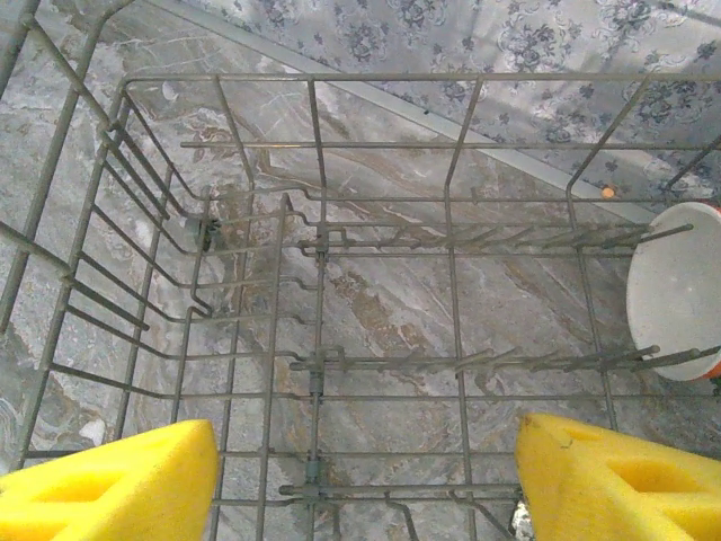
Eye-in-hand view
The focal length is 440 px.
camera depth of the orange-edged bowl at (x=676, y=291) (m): 0.31
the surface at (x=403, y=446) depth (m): 0.34
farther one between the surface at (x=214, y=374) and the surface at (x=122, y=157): surface at (x=214, y=374)
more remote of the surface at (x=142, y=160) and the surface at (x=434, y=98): surface at (x=434, y=98)
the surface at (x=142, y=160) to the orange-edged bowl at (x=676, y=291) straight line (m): 0.39
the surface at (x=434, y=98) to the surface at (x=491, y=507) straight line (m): 0.40
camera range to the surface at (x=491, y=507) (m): 0.32
